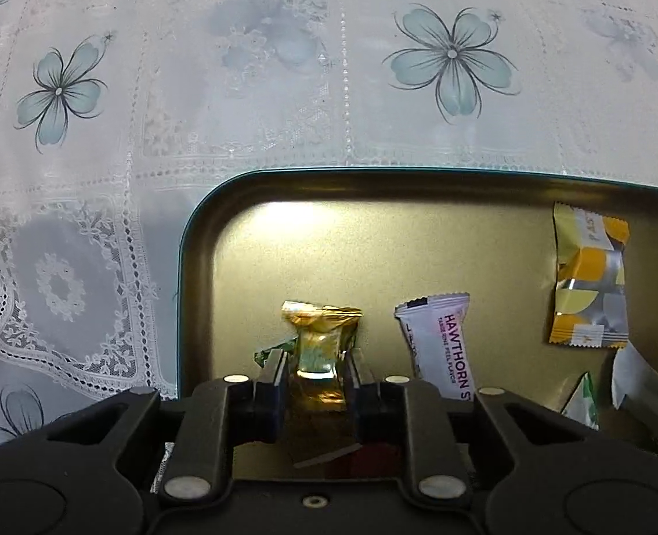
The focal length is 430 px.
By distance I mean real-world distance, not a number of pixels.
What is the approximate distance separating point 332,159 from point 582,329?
6.30 inches

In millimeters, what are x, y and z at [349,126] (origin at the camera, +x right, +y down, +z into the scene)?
(11, -75, 224)

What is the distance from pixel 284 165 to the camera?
22.4 centimetres

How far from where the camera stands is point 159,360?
9.60 inches

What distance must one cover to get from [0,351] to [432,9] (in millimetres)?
346

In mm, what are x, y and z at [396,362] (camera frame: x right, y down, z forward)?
(34, 47, 212)

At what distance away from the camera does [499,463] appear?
2.89 inches

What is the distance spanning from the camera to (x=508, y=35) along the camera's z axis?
223 mm

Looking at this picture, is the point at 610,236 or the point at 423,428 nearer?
the point at 423,428

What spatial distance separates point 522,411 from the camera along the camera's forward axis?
8.8 cm

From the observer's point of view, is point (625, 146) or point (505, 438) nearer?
point (505, 438)

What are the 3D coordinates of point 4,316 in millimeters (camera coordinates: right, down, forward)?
(-234, 37, 248)

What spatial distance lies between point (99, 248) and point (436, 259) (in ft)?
0.632

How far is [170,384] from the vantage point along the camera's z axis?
245 mm

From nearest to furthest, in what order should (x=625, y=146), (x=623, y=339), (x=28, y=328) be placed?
(x=623, y=339) < (x=625, y=146) < (x=28, y=328)

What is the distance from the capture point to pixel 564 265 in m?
0.206

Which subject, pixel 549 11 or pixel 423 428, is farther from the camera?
pixel 549 11

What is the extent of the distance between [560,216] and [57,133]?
1.009 ft

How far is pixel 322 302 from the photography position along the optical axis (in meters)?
0.213

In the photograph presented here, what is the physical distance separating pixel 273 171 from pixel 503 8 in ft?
0.621

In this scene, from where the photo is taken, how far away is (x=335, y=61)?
0.226 metres

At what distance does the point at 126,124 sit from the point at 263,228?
11.1 centimetres

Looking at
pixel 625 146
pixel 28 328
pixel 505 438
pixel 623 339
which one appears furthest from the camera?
pixel 28 328
